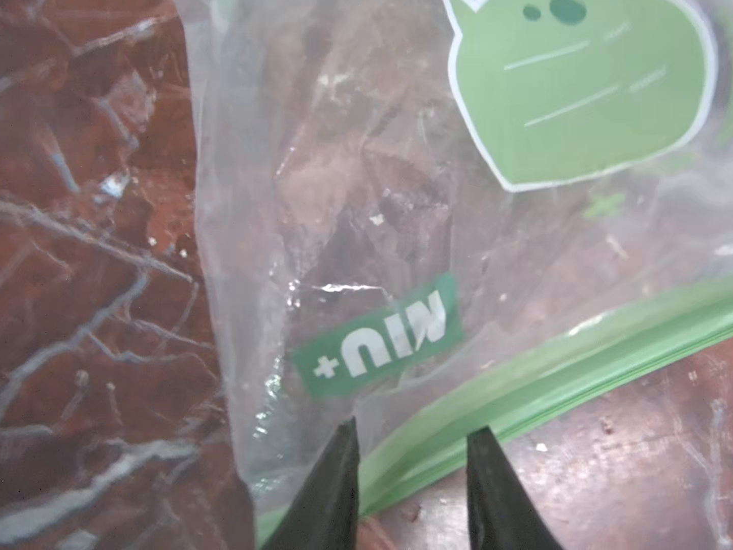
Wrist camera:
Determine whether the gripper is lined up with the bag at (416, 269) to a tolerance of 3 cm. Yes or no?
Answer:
yes
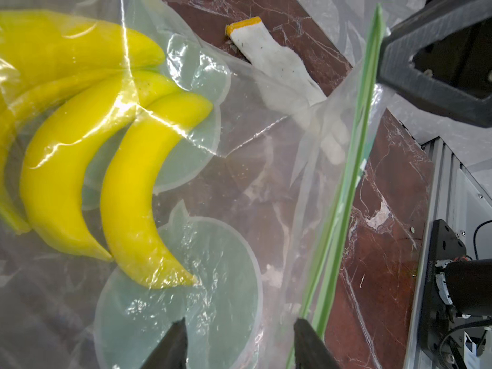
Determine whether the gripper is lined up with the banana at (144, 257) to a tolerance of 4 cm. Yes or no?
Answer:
no
